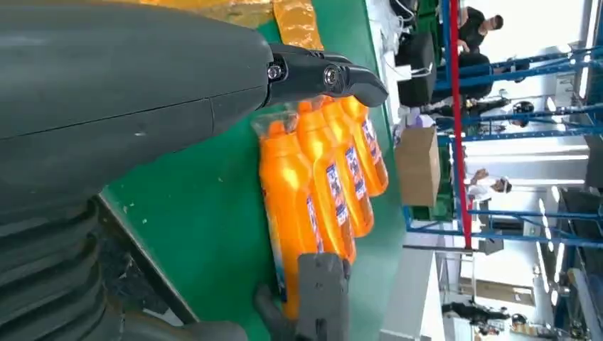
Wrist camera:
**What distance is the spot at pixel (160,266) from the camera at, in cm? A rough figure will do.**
The camera is 29 centimeters from the spot at pixel (160,266).

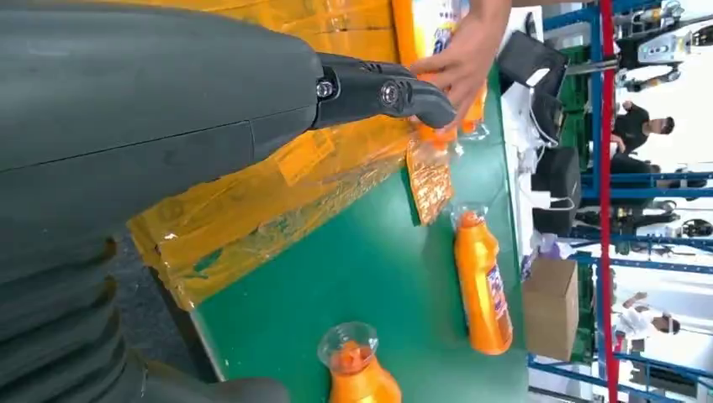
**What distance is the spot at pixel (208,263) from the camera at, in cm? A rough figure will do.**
The camera is 28 centimeters from the spot at pixel (208,263).

